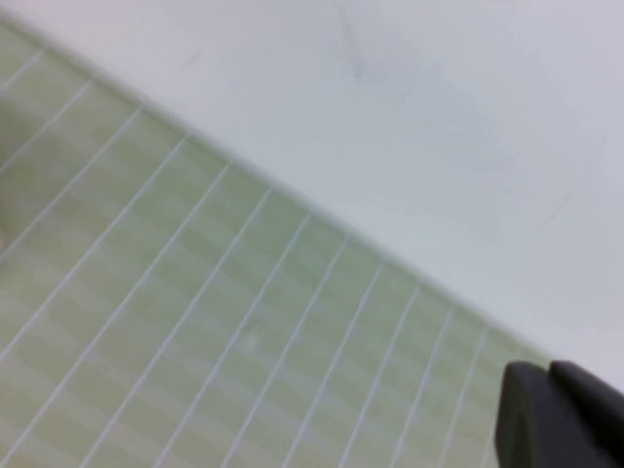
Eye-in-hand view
Input: For the point at (299,185) and the point at (532,384), how much farther from the camera is the first? Give it in cm. No need to be exact.
Output: 52 cm
Input: What is the distance between the camera and the point at (283,264)? Give it in cm. No need to be exact.
Output: 60 cm
Input: what is distance between the point at (532,384) and the point at (159,427)
Give it in cm. No need to be exact.
Output: 44 cm
